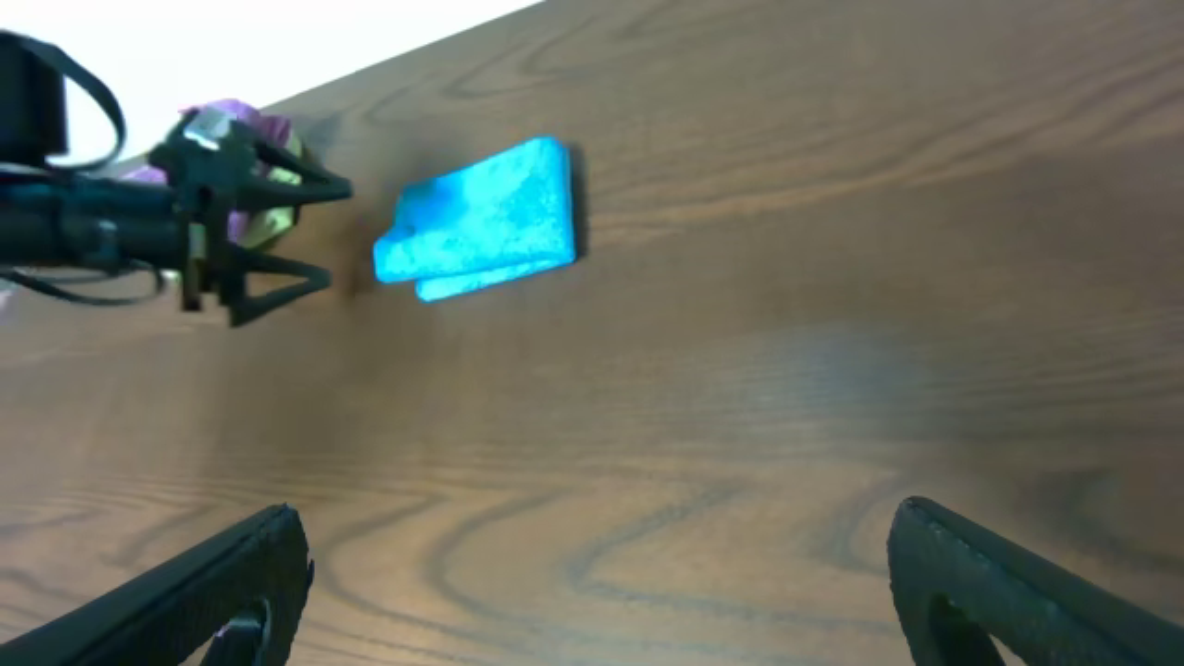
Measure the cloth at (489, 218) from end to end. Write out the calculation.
True size ≈ 15.7 cm
Edge pixels: (375, 250), (571, 196)
Apparent size = √((571 - 375)² + (250 - 196)²) = 203 px
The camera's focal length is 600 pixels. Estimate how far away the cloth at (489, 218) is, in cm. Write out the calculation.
Distance from the camera = focal length · true size / apparent size = 600 · 15.7 / 203 = 46.4 cm
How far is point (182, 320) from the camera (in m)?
0.621
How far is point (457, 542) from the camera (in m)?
0.373
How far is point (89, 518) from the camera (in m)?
0.528
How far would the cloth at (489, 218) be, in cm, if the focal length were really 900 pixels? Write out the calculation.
Distance from the camera = focal length · true size / apparent size = 900 · 15.7 / 203 = 69.6 cm
